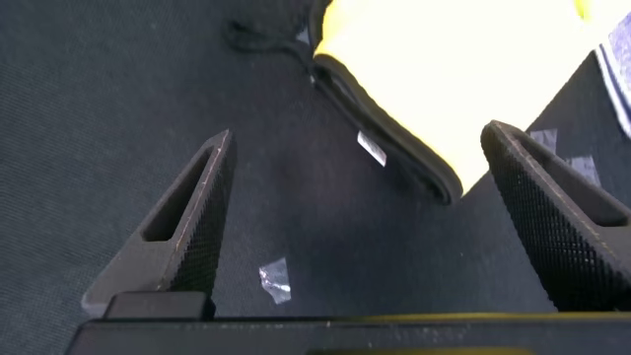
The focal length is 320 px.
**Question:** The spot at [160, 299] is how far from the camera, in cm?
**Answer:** Around 6.6 centimetres.

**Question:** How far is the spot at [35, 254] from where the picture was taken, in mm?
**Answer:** Around 171 millimetres.

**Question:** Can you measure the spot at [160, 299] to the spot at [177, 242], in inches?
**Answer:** Around 0.7 inches.

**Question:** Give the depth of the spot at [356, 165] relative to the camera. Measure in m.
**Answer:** Around 0.200 metres.

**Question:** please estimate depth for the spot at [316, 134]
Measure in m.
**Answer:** Around 0.197 metres.

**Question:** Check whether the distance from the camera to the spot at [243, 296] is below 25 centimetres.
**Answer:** Yes.

